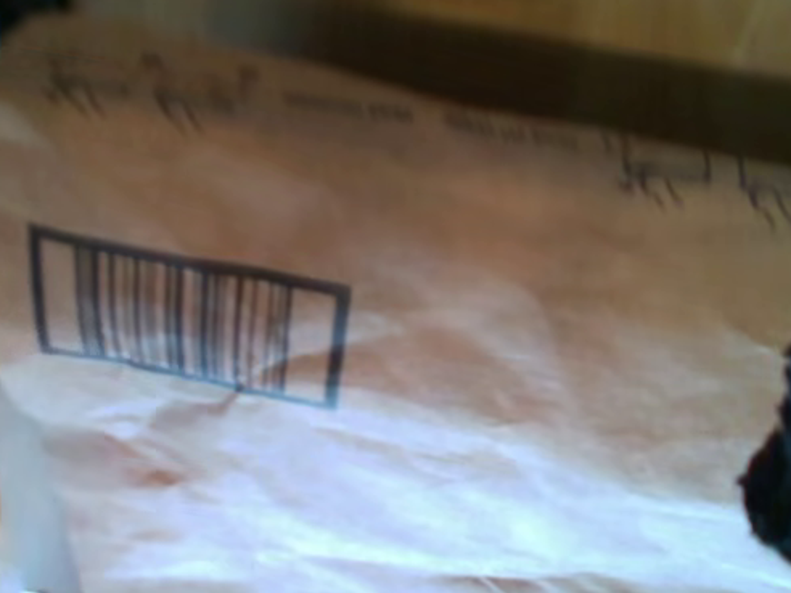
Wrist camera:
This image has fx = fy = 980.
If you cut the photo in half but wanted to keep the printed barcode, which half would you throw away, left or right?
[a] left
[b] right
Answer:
b
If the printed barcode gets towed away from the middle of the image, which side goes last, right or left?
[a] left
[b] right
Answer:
b
